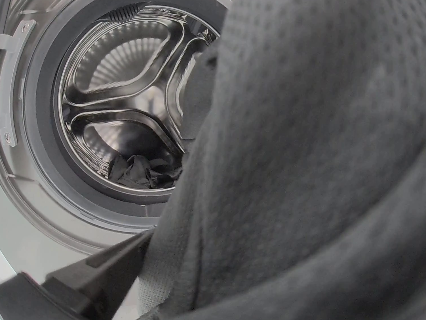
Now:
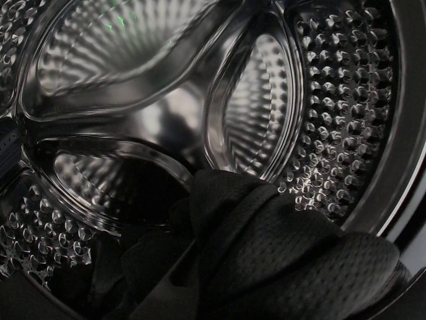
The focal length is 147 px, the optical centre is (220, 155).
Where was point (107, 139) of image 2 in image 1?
[119, 111]
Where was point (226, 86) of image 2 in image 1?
[178, 81]
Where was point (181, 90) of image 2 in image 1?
[155, 86]
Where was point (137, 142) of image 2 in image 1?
[135, 111]
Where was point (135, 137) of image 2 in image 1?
[135, 108]
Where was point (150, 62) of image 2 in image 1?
[139, 75]
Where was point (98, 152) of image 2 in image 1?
[113, 119]
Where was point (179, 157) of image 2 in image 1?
[155, 118]
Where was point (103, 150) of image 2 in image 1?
[117, 118]
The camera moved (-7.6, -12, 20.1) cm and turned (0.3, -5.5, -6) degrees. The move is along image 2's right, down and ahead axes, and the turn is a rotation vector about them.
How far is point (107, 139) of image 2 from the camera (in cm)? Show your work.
In image 1: (119, 111)
Lens distortion: too large to triangulate
Estimated depth ≈ 16.3 cm
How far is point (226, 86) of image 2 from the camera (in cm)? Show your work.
In image 1: (178, 81)
Lens distortion: too large to triangulate
Estimated depth ≈ 19.3 cm
